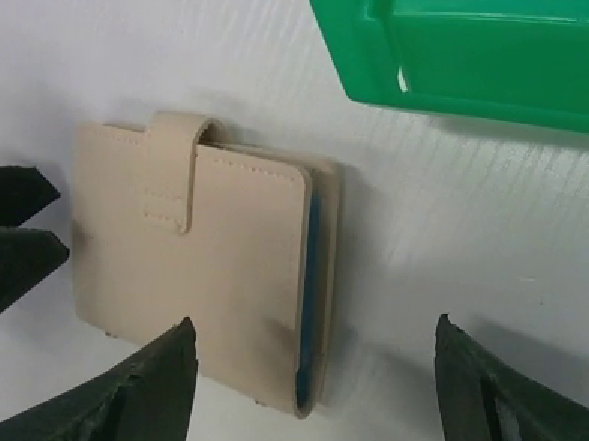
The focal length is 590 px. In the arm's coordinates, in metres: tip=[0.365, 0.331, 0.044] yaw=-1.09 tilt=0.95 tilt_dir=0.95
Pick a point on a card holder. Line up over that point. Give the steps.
Card holder: at (212, 230)
Spot straight below the gripper: (367, 321)
Error right in the picture ~ -0.039 m
Error up in the picture ~ 0.027 m
Picture right, in the arm's axes = (cos(yaw), sin(yaw)) = (cos(-1.09), sin(-1.09)) = (0.462, -0.887)
Picture up, in the arm's axes = (-sin(yaw), cos(yaw)) = (0.887, 0.462)
Move = error right * picture right + error up * picture up = -0.039 * (0.462, -0.887) + 0.027 * (0.887, 0.462) = (0.006, 0.047) m
Target = tip + move = (0.365, 0.331) + (0.006, 0.047) = (0.371, 0.378) m
Length of the move = sqrt(0.006**2 + 0.047**2) = 0.047 m
Lined up already (within 0.02 m)? 0.047 >= 0.02, so no
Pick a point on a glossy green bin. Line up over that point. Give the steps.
Glossy green bin: at (439, 20)
Spot straight below the gripper: (367, 321)
Error right in the picture ~ 0.043 m
Error up in the picture ~ 0.065 m
Picture right, in the arm's axes = (cos(yaw), sin(yaw)) = (cos(-1.09), sin(-1.09)) = (0.462, -0.887)
Picture up, in the arm's axes = (-sin(yaw), cos(yaw)) = (0.887, 0.462)
Move = error right * picture right + error up * picture up = 0.043 * (0.462, -0.887) + 0.065 * (0.887, 0.462) = (0.078, -0.008) m
Target = tip + move = (0.365, 0.331) + (0.078, -0.008) = (0.443, 0.323) m
Length of the move = sqrt(0.078**2 + (-0.008)**2) = 0.078 m
Lined up already (within 0.02 m)? 0.078 >= 0.02, so no
